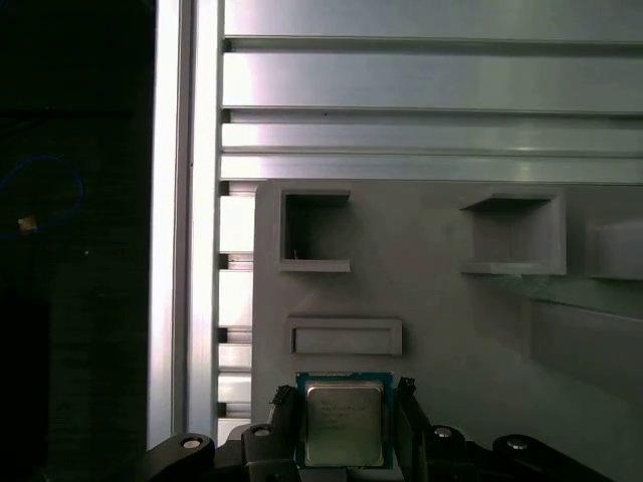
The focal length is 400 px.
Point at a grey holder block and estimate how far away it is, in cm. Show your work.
Position in the image: (518, 238)
Opposite edges: (472, 230), (565, 230)
Apparent size = 565 − 472 = 93 px
Physical size ≈ 4.7 cm
Distance = focal length × physical size ÷ apparent size = 400 × 4.7 ÷ 93 = 20.2 cm
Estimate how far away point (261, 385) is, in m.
0.210
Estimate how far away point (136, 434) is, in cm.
106.1
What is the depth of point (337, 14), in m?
0.222
